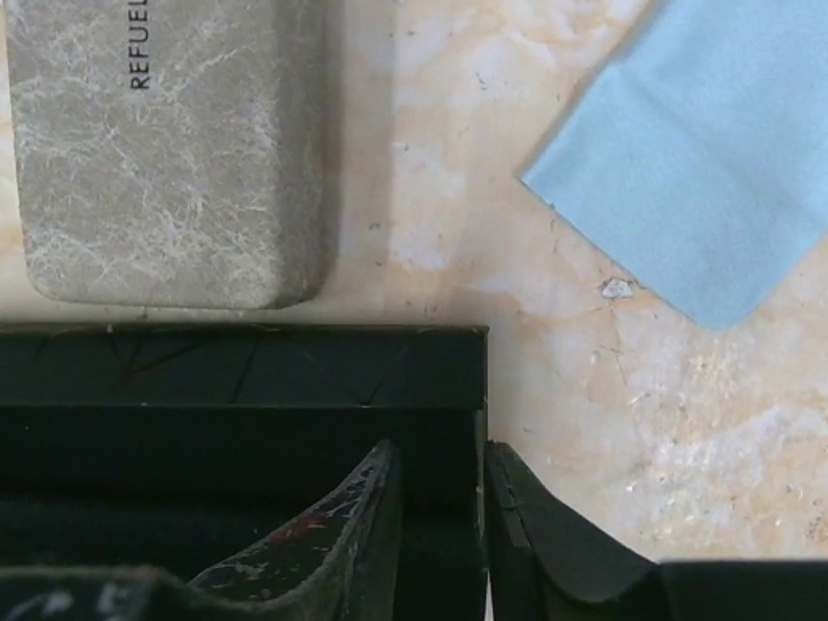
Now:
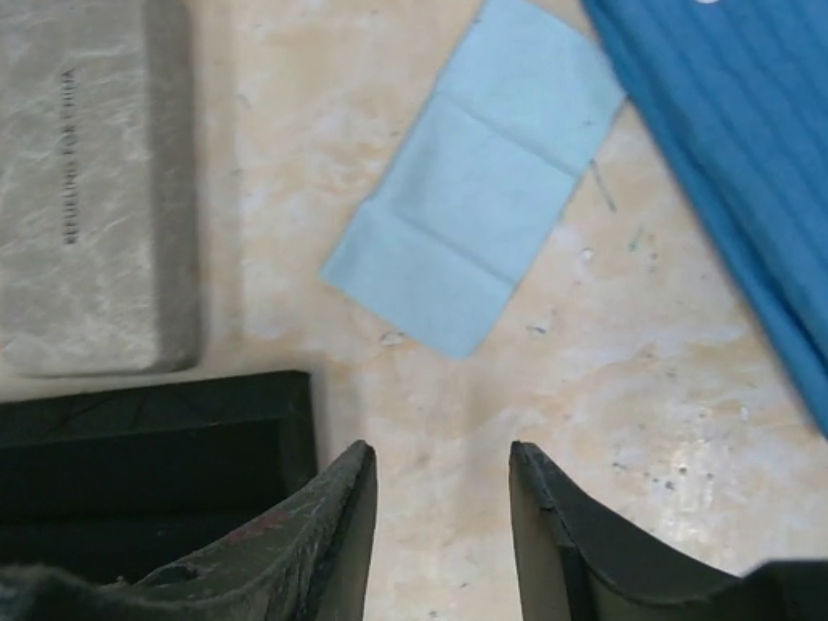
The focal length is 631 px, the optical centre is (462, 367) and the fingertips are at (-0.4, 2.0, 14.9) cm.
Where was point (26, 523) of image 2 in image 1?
[64, 497]
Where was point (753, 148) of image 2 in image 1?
out of view
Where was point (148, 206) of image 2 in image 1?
[270, 36]
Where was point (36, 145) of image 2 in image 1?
out of view
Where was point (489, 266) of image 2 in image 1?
[789, 193]
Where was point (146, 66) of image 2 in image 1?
out of view
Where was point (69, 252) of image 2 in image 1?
[137, 104]
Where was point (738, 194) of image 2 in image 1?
out of view
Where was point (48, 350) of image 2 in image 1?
[103, 265]
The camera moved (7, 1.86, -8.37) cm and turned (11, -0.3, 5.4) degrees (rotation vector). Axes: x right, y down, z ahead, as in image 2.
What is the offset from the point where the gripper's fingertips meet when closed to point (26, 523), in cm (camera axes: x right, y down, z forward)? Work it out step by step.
Same point in image 1: (64, 497)
Lens distortion: small
Without the rotation = (64, 497) rotated by (-11, 0.3, -5.4) degrees = (63, 670)
Parallax in y = 670 − 523 = 147 px
Pixels from centre = 670 − 367 = 303 px
Depth = (focal length × move down − pixels from centre × move ahead) / parallax = (631 × 1.86 − 303 × (-8.37)) / 147 = (1173.66 − (-2536.11)) / 147 = 3709.77 / 147 = 25.2 cm
Right of the camera ≈ -17.7 cm
Down from the camera ≈ 6.3 cm
From the fingertips = (right, down, depth) − fingertips = (-17.7, 6.3, 25.2) − (-0.4, 2.0, 14.9) = (-17.3, 4.3, 10.3) cm
Is that point where the fingertips would close? no
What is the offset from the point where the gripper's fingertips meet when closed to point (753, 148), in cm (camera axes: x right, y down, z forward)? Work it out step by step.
Same point in image 1: out of view, so can't triangulate
Depth by eye ≈ 21.9 cm
Right of the camera = (x − centre x) × depth / focal length = (753 − 462) × 21.9 / 631 = 10.1 cm
Down from the camera = (y − centre y) × depth / focal length = (148 − 367) × 21.9 / 631 = -7.6 cm
From the fingertips = (right, down, depth) − fingertips = (10.1, -7.6, 21.9) − (-0.4, 2.0, 14.9) = (10.5, -9.6, 7.0) cm
Is that point where the fingertips would close? no
